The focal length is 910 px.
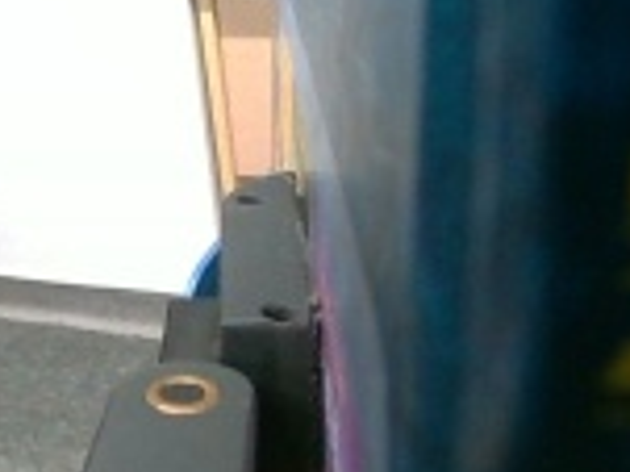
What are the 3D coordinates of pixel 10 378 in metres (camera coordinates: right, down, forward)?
(-0.574, 0.266, 1.681)

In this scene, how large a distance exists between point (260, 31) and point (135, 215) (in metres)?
0.440

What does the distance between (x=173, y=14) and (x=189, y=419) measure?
4.814 ft

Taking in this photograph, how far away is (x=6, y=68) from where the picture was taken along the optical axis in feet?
5.243

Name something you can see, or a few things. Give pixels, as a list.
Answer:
- blue book [627, 210]

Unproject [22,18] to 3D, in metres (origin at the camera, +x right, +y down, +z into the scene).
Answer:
(-0.513, -0.381, 1.541)

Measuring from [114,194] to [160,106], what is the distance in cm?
21.3

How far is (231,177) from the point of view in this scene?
160.6 cm

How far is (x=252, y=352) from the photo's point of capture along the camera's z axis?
0.307 feet

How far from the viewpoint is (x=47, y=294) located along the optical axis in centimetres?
182.0

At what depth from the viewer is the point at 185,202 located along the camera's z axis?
1.646 meters

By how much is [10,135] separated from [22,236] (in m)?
0.218

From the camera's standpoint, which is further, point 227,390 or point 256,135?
point 256,135

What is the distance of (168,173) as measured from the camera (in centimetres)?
162.3

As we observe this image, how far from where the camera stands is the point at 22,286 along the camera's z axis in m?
1.829

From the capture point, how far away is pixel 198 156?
5.221ft
